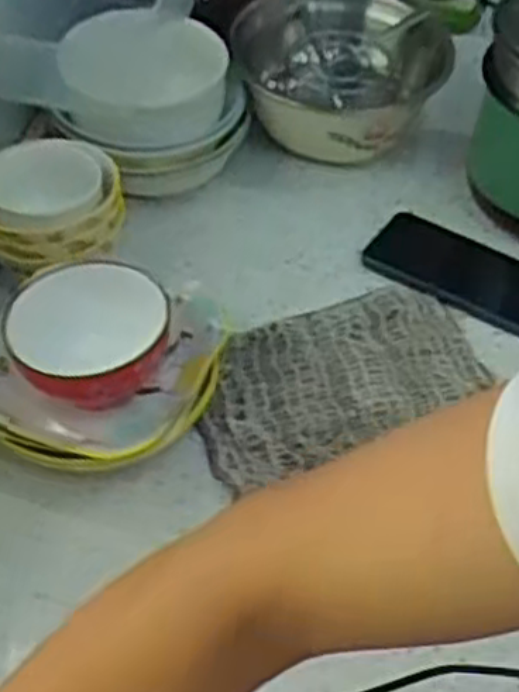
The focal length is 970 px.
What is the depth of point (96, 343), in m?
0.66
